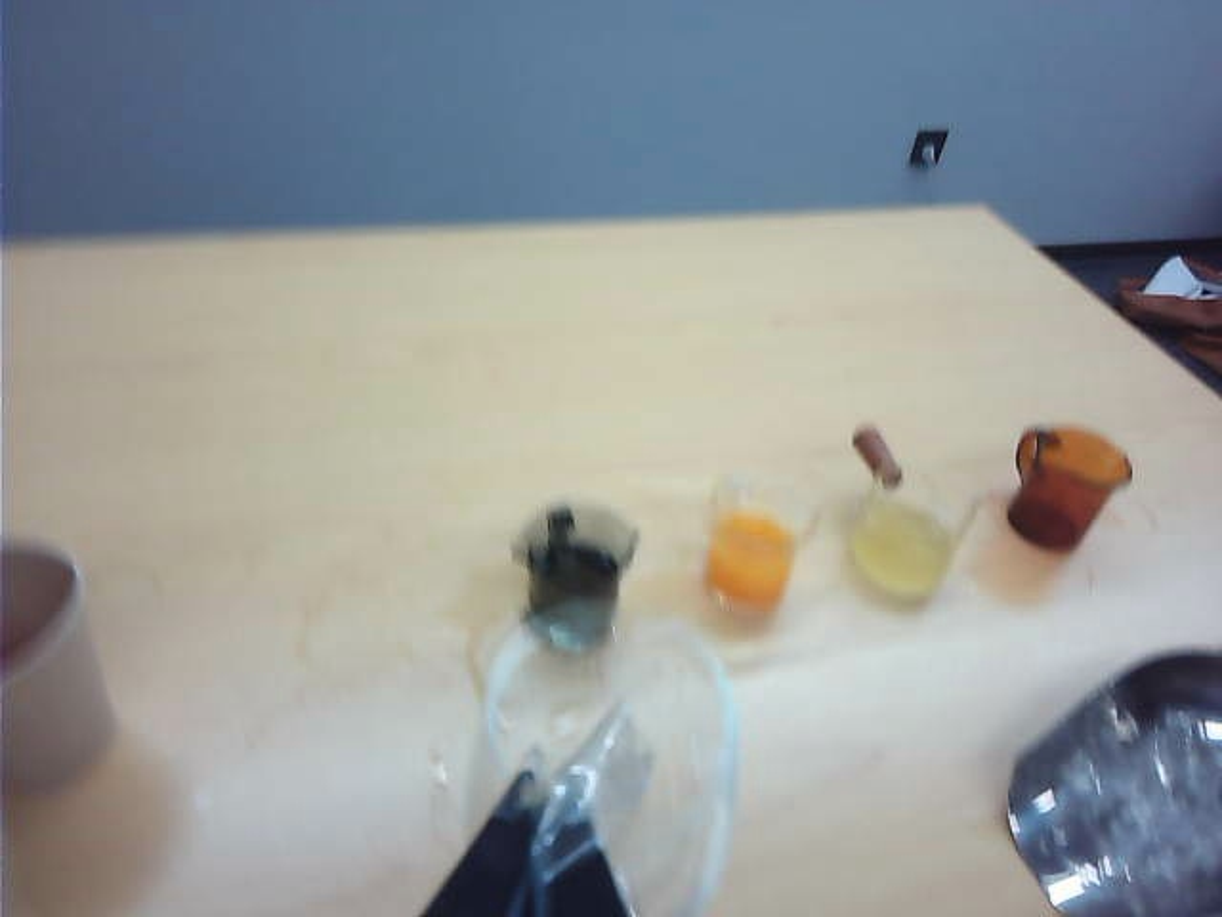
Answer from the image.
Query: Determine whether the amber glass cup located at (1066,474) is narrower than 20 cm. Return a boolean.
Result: True
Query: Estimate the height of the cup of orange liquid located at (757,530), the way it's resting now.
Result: In this pose, the height of the cup of orange liquid located at (757,530) is 4.4 cm.
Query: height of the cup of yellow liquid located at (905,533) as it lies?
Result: The cup of yellow liquid located at (905,533) rises 3.8 cm from the table.
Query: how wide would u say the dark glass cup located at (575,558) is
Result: Edge to edge, the dark glass cup located at (575,558) spans 5.3 cm.
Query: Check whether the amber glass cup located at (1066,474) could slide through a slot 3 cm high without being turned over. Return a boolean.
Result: False
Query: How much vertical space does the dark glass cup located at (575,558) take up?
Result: In this pose, the height of the dark glass cup located at (575,558) is 5.2 cm.
